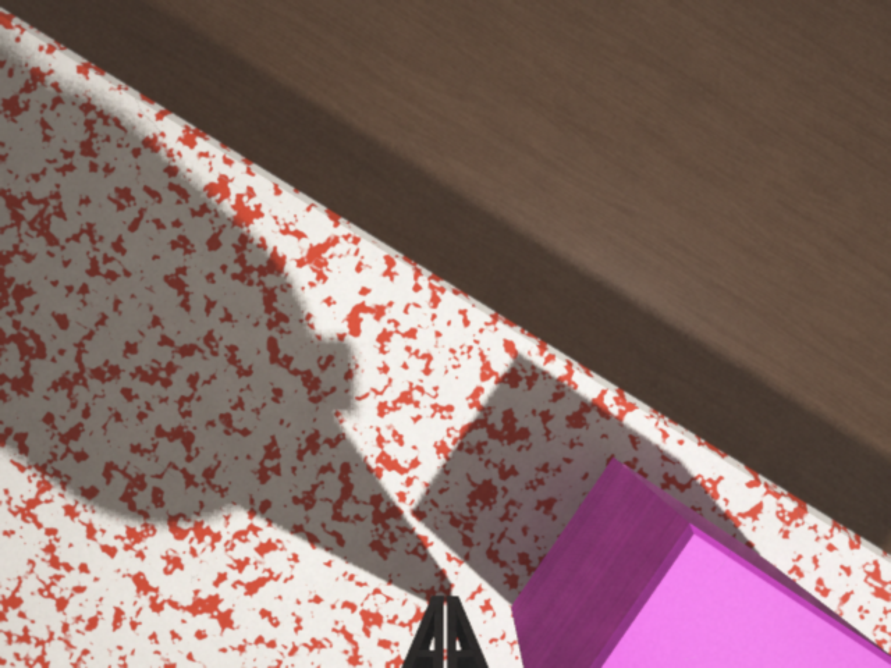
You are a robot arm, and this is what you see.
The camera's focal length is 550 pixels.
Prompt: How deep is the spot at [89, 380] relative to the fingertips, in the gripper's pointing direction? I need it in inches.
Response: about 0.3 inches

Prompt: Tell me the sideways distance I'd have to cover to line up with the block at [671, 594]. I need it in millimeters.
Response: 43 millimeters right

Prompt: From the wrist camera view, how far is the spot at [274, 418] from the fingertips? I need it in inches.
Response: about 2.8 inches

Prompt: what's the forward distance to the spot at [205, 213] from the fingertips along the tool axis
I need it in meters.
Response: about 0.009 meters

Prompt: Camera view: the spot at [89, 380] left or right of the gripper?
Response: left

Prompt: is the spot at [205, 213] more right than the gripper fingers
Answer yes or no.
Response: no

